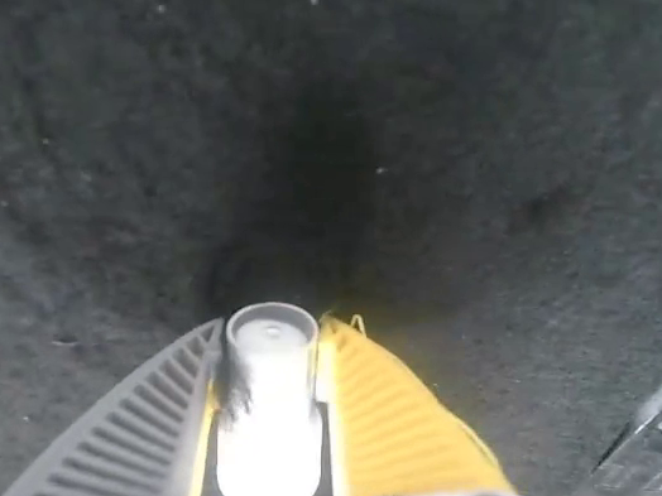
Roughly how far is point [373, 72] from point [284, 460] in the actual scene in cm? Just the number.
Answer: 8.0
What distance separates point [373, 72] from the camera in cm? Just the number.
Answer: 9.5
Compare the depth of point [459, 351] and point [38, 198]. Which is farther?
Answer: point [459, 351]
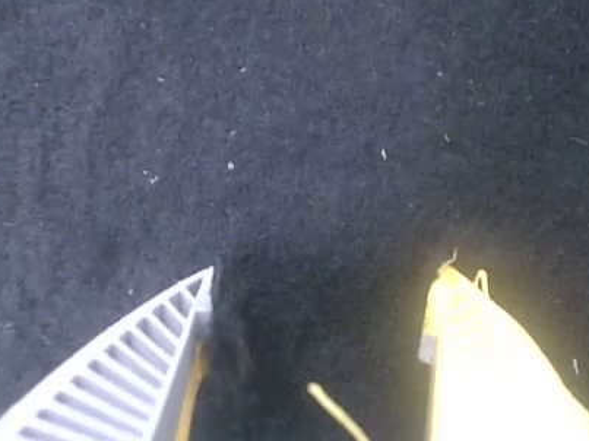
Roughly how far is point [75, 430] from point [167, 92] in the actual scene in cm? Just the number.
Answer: 7.5
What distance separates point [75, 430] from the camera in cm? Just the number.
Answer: 8.4
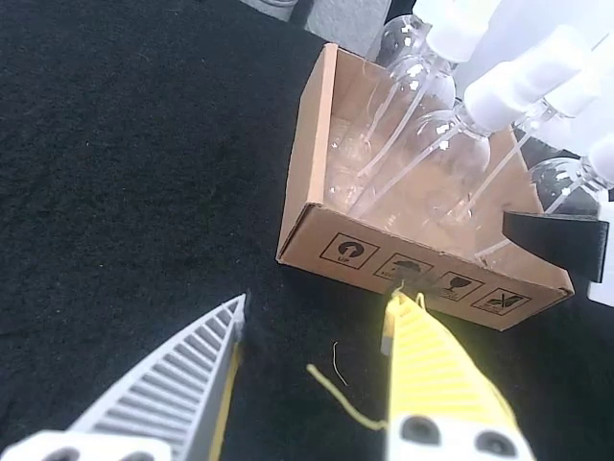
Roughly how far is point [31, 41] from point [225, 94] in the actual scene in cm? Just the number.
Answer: 12.0
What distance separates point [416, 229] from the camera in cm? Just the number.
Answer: 29.2
